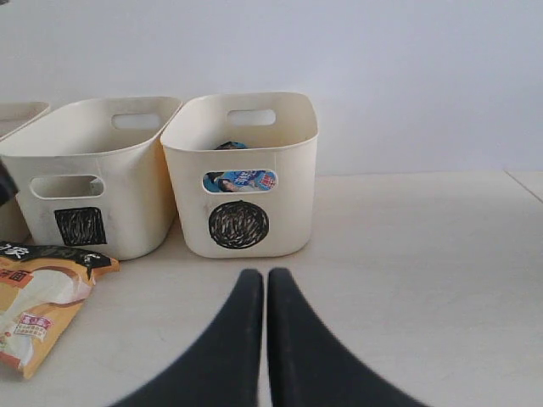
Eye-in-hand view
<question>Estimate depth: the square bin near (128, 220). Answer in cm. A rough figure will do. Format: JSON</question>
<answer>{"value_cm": 48}</answer>
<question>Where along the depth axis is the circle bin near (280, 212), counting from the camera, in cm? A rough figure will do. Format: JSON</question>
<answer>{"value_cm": 47}</answer>
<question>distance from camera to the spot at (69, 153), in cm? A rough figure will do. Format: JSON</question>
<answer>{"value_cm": 61}</answer>
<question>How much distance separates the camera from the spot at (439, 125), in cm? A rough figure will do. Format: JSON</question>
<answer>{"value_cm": 66}</answer>
